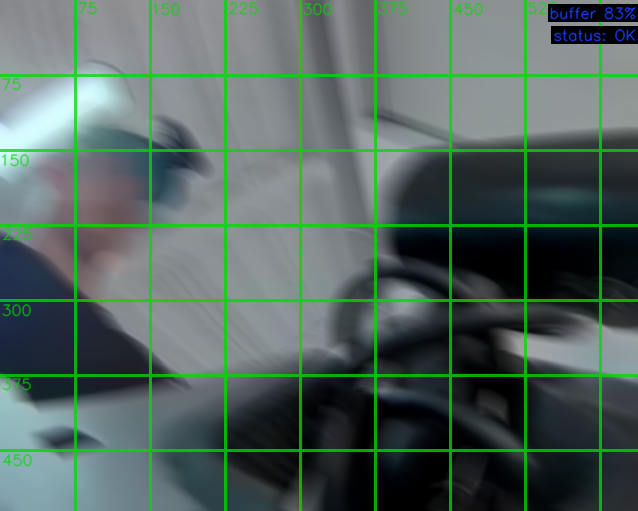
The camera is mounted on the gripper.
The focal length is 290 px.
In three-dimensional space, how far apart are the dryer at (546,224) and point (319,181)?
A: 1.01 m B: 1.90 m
B: 1.90 m
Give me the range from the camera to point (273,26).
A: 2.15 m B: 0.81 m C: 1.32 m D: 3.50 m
C: 1.32 m
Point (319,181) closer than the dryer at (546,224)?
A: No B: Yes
A: No
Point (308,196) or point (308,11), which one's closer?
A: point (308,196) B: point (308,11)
B: point (308,11)
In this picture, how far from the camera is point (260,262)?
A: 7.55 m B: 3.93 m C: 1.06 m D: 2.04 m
D: 2.04 m
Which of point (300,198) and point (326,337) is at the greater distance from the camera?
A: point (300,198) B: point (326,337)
B: point (326,337)
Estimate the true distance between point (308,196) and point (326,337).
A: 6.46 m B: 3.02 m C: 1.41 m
C: 1.41 m
